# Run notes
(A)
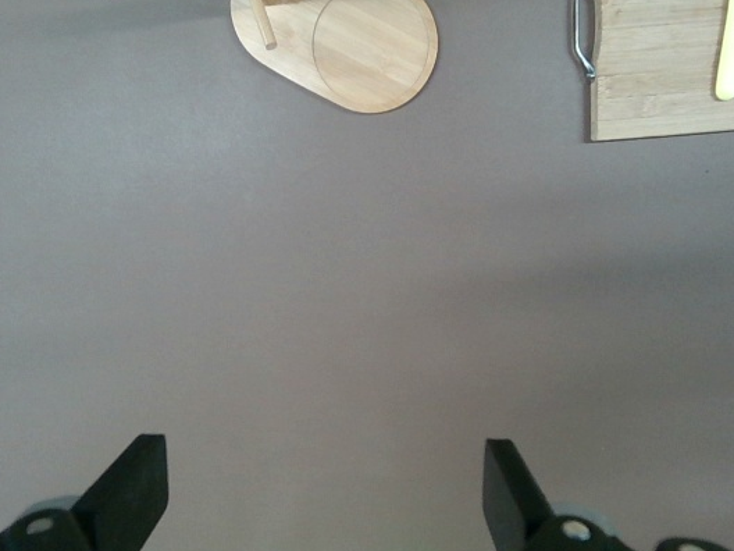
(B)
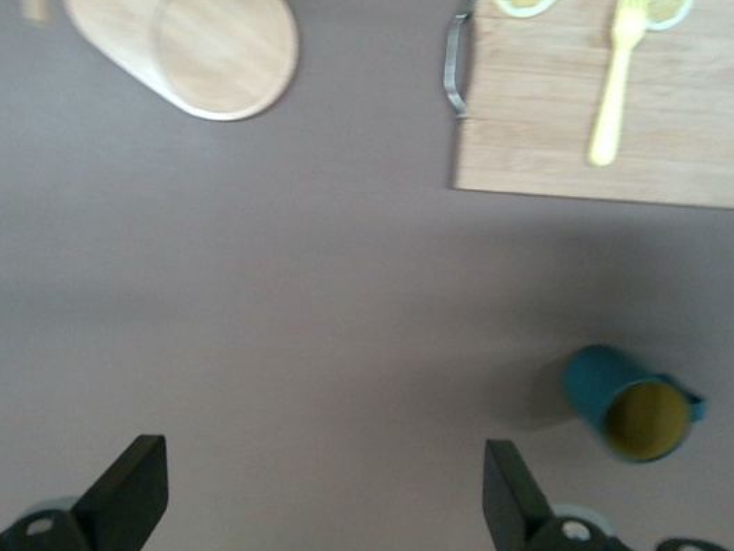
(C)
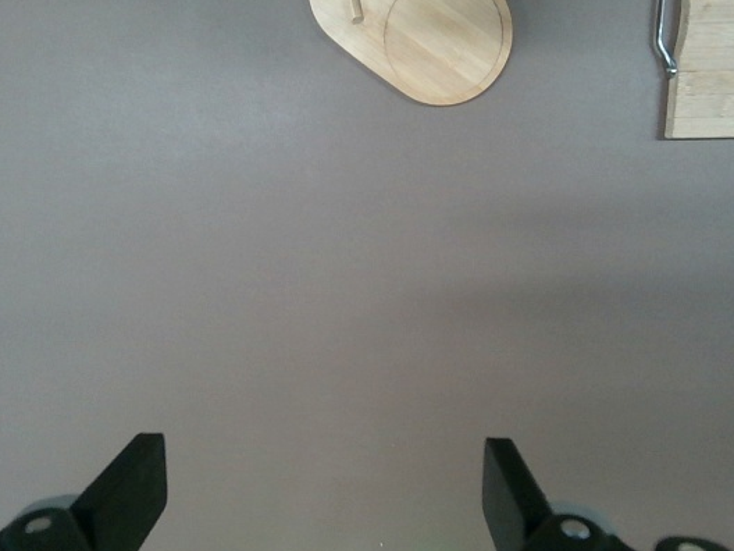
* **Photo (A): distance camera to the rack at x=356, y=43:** 54.8 centimeters
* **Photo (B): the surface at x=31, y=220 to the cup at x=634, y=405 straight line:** 62.0 centimeters
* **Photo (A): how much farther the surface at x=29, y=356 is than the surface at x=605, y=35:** 8.9 centimeters
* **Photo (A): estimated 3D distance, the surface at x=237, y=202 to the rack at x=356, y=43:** 21.0 centimeters
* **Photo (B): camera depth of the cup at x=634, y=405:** 53.3 centimeters
